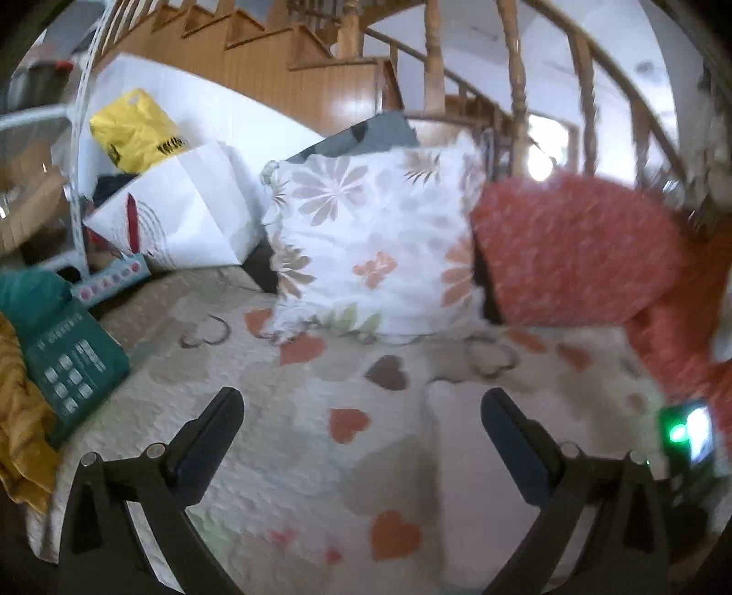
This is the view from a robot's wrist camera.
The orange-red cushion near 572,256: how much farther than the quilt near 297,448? ~18.5 centimetres
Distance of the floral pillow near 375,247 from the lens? ~50.9 centimetres
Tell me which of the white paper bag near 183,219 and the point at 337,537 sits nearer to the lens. The point at 337,537
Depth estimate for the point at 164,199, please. ~48.8 centimetres
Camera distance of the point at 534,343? ~49.8 centimetres
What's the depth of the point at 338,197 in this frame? ~51.7 centimetres
